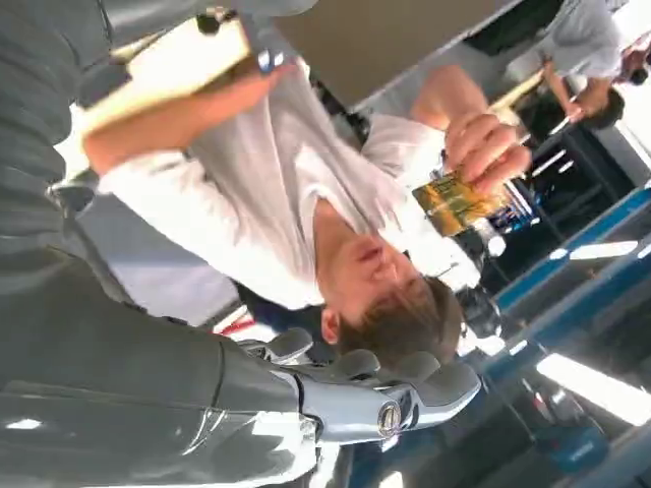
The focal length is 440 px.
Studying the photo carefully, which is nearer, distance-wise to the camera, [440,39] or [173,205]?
[440,39]

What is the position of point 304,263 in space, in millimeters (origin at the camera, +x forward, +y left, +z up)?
(693, 31, -31)

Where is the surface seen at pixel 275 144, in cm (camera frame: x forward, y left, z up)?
(70.3, 7.7, 15.6)

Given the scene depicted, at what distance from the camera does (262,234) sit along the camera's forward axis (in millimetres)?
678

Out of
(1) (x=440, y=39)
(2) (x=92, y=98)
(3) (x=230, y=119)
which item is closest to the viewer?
(1) (x=440, y=39)

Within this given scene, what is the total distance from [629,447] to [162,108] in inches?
97.31

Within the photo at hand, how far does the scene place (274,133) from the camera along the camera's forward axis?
707 mm

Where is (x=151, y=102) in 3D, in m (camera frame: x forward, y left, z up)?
(0.607, 0.231, 0.189)

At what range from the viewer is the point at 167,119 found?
2.018 ft

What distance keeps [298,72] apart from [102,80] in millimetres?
315

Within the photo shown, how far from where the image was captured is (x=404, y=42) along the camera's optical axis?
1.255 ft

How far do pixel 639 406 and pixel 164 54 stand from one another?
2.647 metres

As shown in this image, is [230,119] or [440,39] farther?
[230,119]

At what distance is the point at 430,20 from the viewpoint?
0.384 m

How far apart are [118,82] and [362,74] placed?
1.012 feet

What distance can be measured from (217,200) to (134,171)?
0.113 metres

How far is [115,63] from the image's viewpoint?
1.666ft

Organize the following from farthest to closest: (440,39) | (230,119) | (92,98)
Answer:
(230,119) → (92,98) → (440,39)

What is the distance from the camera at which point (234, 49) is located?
0.618 meters

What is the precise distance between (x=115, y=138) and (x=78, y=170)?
0.322 feet

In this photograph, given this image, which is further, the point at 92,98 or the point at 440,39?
the point at 92,98

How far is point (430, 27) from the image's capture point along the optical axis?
0.382m

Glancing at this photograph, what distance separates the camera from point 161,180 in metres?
0.607
